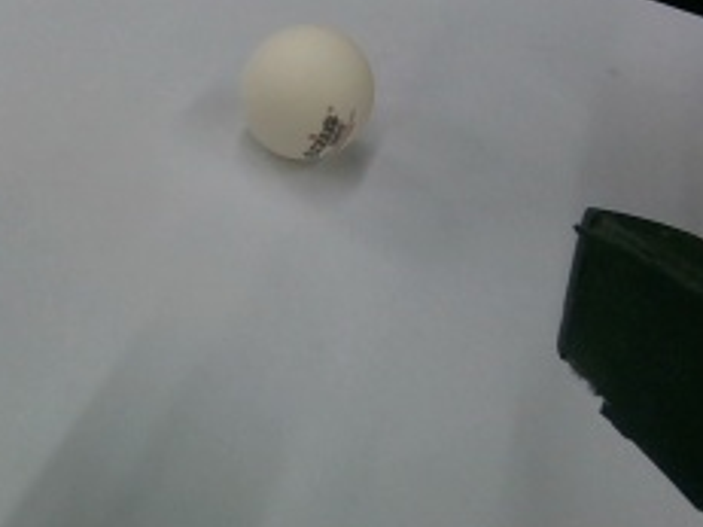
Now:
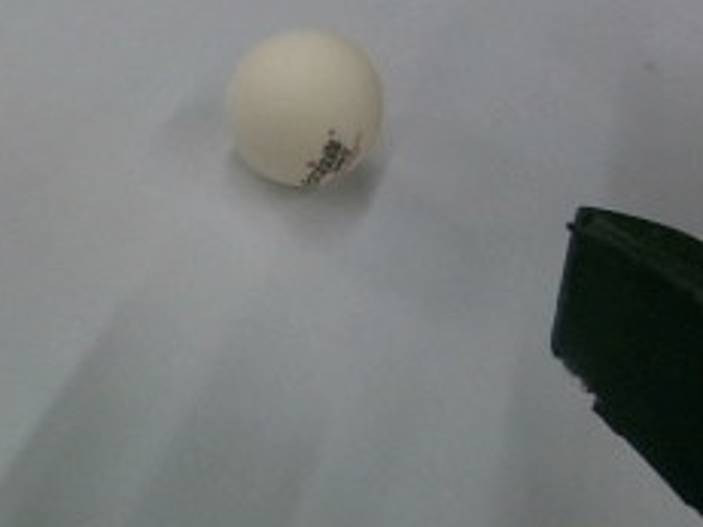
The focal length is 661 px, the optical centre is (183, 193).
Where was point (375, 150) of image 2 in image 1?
[368, 131]
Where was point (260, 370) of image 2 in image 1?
[267, 312]
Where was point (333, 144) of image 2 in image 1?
[331, 119]
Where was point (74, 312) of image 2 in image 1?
[104, 262]
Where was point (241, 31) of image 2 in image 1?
[247, 35]
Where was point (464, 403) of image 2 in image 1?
[446, 344]
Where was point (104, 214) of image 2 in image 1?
[128, 183]
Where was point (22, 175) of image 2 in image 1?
[54, 149]
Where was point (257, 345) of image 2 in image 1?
[265, 293]
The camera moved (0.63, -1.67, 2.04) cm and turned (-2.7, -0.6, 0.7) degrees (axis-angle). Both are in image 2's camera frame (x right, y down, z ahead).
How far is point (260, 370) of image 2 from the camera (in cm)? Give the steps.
Match in image 1: (267, 312)
Lens distortion: small
Corrected for the turn = (267, 312) rotated by (2.7, 0.6, -0.7) degrees = (275, 279)
Parallax in y = 279 - 370 = -91 px
Pixels from centre = 279 - 193 = 86 px
Depth = (focal length * move down - pixels from centre * move ahead) / parallax = (661 * (-1.67) - 86 * 2.04) / (-91) = (-1103.87 - 175.44) / (-91) = -1279.31 / (-91) = 14.1 cm
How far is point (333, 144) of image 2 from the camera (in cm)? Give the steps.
Match in image 1: (331, 119)
Lens distortion: small
Corrected for the turn = (331, 119) rotated by (2.7, 0.6, -0.7) degrees = (338, 85)
Parallax in y = 85 - 144 = -59 px
Pixels from centre = 85 - 193 = -108 px
Depth = (focal length * move down - pixels from centre * move ahead) / parallax = (661 * (-1.67) - (-108) * 2.04) / (-59) = (-1103.87 - (-220.32)) / (-59) = -883.55 / (-59) = 15.0 cm
